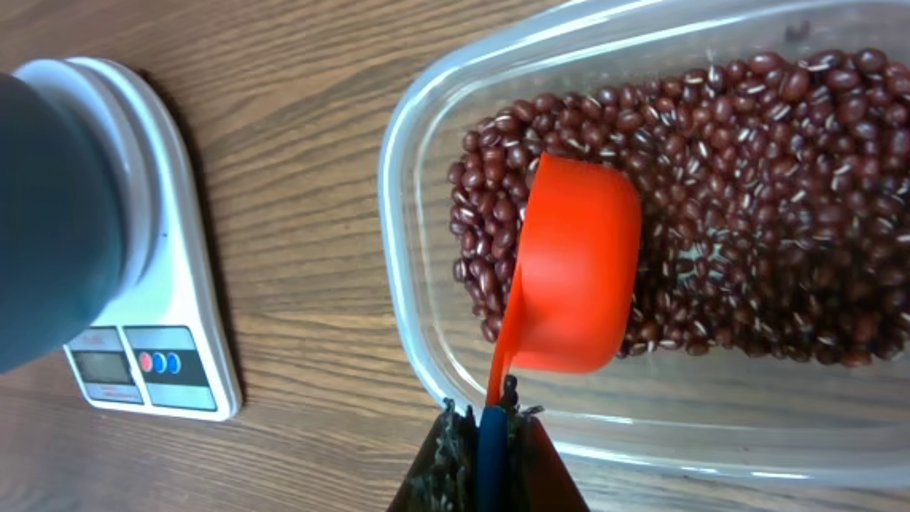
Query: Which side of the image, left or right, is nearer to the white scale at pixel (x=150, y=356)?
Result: left
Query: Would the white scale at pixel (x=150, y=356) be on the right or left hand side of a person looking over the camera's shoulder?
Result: left
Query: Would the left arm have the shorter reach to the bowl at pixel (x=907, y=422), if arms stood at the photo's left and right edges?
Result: no
